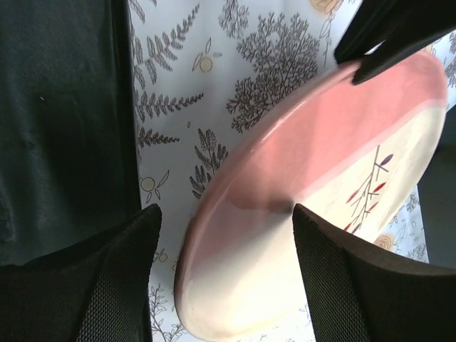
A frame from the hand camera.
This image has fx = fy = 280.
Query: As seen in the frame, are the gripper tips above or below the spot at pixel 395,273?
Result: Above
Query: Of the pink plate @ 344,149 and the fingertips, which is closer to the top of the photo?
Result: The pink plate @ 344,149
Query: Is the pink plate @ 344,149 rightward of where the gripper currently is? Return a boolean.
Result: True
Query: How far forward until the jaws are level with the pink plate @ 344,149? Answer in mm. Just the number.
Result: 24
